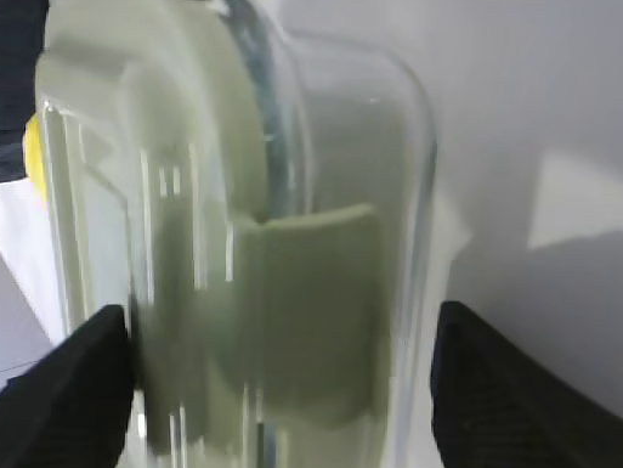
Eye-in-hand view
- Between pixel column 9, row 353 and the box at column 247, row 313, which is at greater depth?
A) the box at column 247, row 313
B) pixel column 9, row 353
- B
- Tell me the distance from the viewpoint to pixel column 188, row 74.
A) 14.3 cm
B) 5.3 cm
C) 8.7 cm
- C
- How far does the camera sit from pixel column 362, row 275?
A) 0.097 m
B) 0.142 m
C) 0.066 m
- A
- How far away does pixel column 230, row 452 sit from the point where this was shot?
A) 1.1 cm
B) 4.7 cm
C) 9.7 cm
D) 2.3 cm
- C
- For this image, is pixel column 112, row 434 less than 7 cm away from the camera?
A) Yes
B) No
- B
